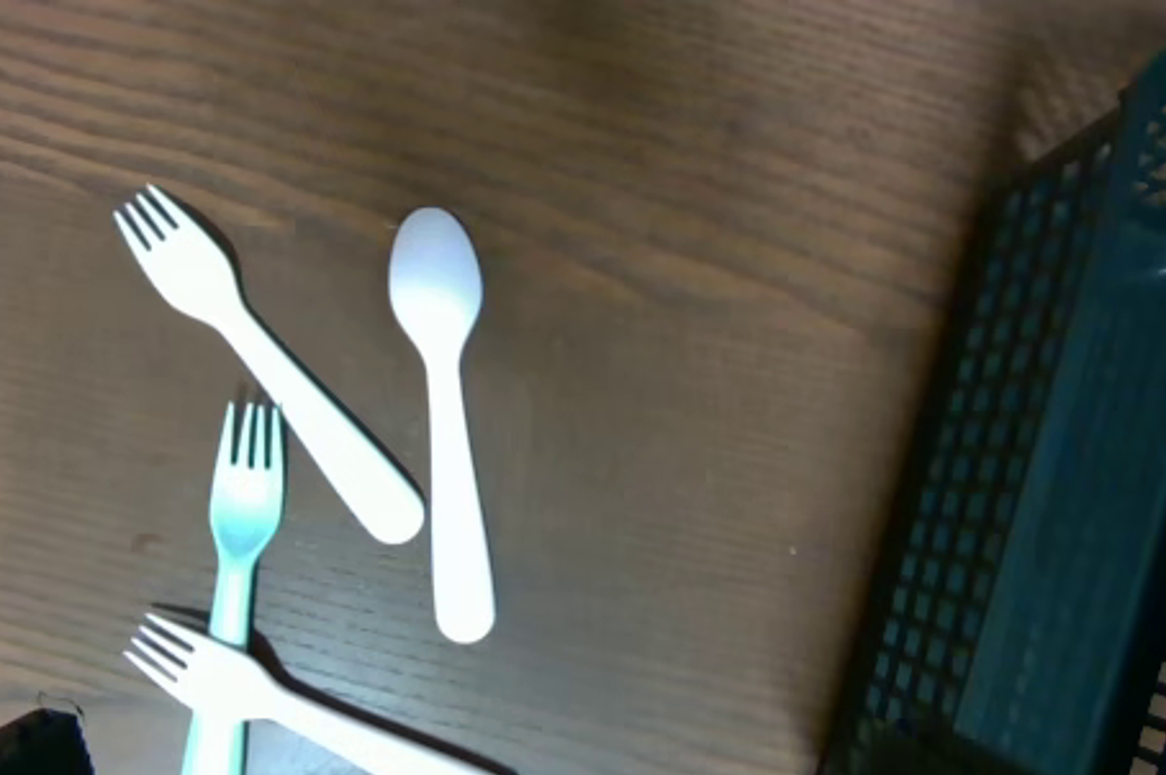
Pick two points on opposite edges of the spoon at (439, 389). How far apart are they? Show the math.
Physical span ≈ 15.9 cm
Edges: (432, 208), (449, 636)
Span in pixels = √((449 - 432)² + (636 - 208)²) = 428 px
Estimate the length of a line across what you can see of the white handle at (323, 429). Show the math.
Physical span ≈ 10.4 cm
Edges: (229, 320), (413, 534)
Span in pixels = √((413 - 229)² + (534 - 320)²) = 282 px
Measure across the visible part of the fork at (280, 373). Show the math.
Physical span ≈ 16.1 cm
Edges: (128, 200), (418, 530)
Span in pixels = √((418 - 128)² + (530 - 200)²) = 439 px
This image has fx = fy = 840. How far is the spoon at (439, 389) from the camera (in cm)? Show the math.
Depth = focal length × physical span / span in pixels = 840 × 15.9 / 428 = 31.2 cm
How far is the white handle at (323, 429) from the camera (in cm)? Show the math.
Depth = focal length × physical span / span in pixels = 840 × 10.4 / 282 = 31.0 cm
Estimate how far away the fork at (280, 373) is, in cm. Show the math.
Depth = focal length × physical span / span in pixels = 840 × 16.1 / 439 = 30.8 cm
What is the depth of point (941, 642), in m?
0.264
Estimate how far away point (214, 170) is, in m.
0.307
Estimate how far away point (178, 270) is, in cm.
30.0
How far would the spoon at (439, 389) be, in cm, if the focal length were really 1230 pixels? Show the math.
Depth = focal length × physical span / span in pixels = 1230 × 15.9 / 428 = 45.7 cm
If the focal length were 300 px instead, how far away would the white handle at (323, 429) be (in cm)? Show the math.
Depth = focal length × physical span / span in pixels = 300 × 10.4 / 282 = 11.1 cm
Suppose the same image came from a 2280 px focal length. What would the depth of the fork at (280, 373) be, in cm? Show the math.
Depth = focal length × physical span / span in pixels = 2280 × 16.1 / 439 = 83.6 cm
